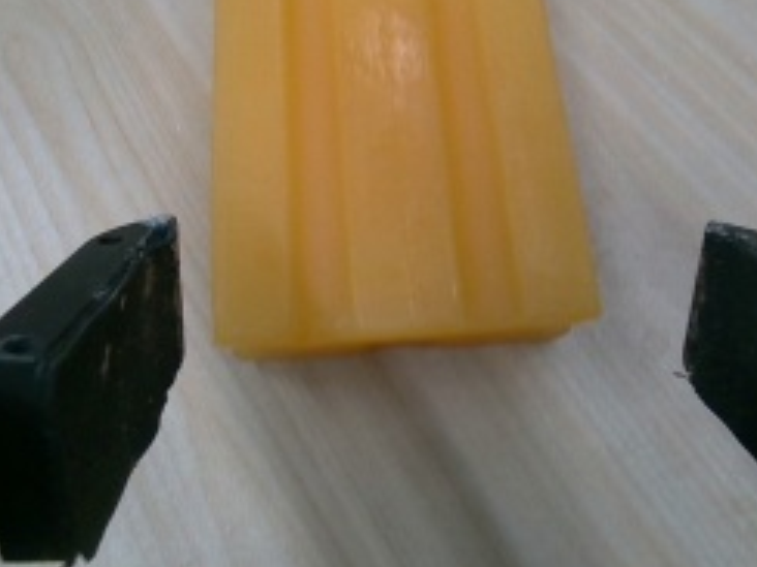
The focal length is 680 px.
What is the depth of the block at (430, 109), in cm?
13.8
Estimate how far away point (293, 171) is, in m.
0.133
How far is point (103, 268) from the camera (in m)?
0.078
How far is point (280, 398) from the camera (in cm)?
14.8
